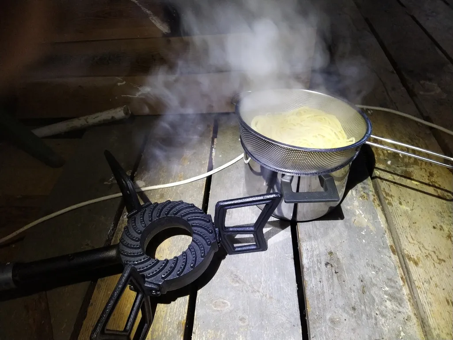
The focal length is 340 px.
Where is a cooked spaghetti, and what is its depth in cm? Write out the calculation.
Position in the image: (303, 128)
Edges: (251, 121), (355, 139)
Size in pixels = √((355 − 251)² + (139 − 121)²) = 106 px
Physical size ≈ 20.5 cm
Depth = focal length × physical size ÷ size in pixels = 340 × 20.5 ÷ 106 = 65.8 cm
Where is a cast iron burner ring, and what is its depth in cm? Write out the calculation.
Position in the image: (178, 263)
Edges: (124, 264), (213, 225)
Size in pixels = √((213 − 124)² + (264 − 225)²) = 97 px
Physical size ≈ 15.4 cm
Depth = focal length × physical size ÷ size in pixels = 340 × 15.4 ÷ 97 = 54.0 cm
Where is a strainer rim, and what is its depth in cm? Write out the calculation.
Position in the image: (302, 148)
Edges: (236, 114), (370, 129)
Size in pixels = √((370 − 236)² + (129 − 114)²) = 135 px
Physical size ≈ 22.2 cm
Depth = focal length × physical size ÷ size in pixels = 340 × 22.2 ÷ 135 = 55.9 cm
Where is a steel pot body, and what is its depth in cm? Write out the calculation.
Position in the image: (297, 190)
Edges: (245, 181), (341, 198)
Size in pixels = √((341 − 245)² + (198 − 181)²) = 97 px
Physical size ≈ 17.0 cm
Depth = focal length × physical size ÷ size in pixels = 340 × 17.0 ÷ 97 = 59.6 cm
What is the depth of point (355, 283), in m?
0.57
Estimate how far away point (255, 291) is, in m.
0.56
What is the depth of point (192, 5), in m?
0.88
